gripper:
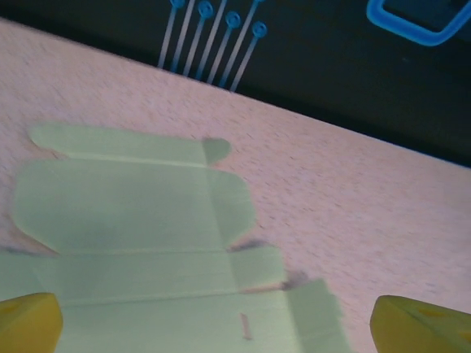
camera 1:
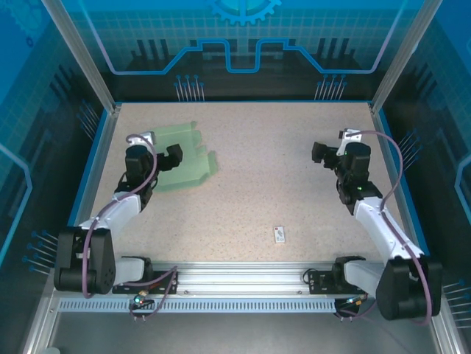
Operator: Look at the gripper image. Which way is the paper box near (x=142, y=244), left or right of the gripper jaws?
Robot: Left
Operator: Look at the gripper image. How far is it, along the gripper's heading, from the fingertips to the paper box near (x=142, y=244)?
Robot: 0.153 m
